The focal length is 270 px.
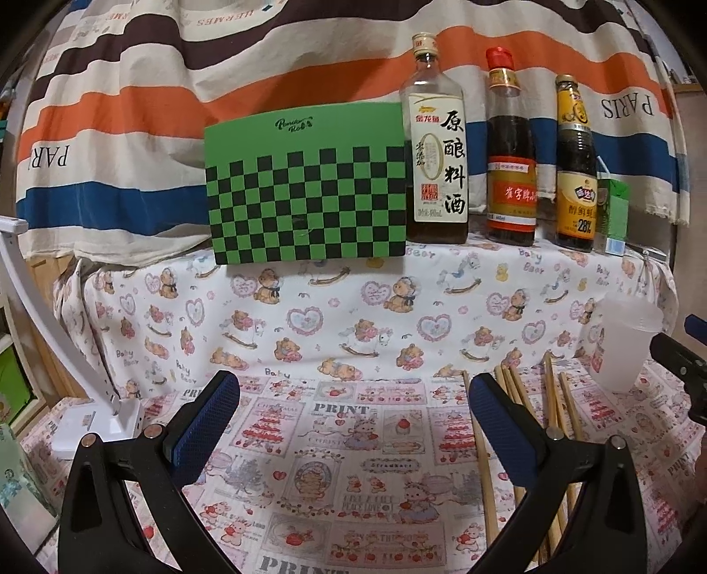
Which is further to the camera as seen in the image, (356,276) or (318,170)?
(356,276)

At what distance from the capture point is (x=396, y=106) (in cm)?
17.7

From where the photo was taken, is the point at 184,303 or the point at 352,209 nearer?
the point at 352,209

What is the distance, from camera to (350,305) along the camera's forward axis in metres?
0.265

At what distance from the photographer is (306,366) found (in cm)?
29.2

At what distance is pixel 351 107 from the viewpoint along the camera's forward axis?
179 millimetres

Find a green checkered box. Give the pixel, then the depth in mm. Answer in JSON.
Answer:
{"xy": [307, 185], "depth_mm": 205}

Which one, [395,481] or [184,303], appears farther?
[184,303]

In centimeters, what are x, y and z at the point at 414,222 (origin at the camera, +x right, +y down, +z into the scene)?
(6.5, -7.5, 27.2)

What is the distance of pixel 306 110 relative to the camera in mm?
180

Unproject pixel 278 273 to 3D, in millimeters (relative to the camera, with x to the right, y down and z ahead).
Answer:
(-72, -21, 257)

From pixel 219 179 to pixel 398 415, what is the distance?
0.893 feet

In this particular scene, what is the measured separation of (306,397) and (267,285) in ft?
0.405

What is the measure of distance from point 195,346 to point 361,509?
0.817 feet

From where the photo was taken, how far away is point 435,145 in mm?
235

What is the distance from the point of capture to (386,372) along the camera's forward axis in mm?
295

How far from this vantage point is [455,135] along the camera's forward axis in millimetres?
229

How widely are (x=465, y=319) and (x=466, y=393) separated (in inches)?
3.17
